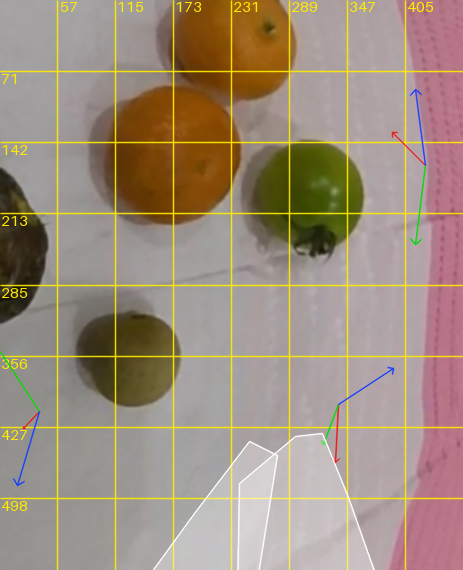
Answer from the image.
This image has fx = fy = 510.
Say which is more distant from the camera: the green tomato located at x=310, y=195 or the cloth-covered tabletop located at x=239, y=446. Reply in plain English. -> Of the green tomato located at x=310, y=195 and the cloth-covered tabletop located at x=239, y=446, the camera is farther from the cloth-covered tabletop.
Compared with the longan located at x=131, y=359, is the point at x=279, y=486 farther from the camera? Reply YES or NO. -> YES
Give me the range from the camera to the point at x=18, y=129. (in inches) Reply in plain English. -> In camera coordinates, the point at x=18, y=129 has a depth of 4.9 inches.
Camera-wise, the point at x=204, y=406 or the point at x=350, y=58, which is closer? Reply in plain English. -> When the point at x=204, y=406 and the point at x=350, y=58 are compared by distance to the camera, the closer is the point at x=204, y=406.
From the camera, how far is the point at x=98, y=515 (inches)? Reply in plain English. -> The point at x=98, y=515 is at a depth of 6.0 inches.
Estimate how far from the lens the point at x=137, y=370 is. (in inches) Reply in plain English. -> The distance between the lens and the point at x=137, y=370 is 5.2 inches.
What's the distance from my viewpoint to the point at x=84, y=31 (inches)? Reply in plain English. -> The camera sees the point at x=84, y=31 at a depth of 5.2 inches.
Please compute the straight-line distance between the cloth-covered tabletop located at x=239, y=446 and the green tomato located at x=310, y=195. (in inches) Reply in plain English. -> The distance separating the cloth-covered tabletop located at x=239, y=446 and the green tomato located at x=310, y=195 is roughly 3.7 inches.
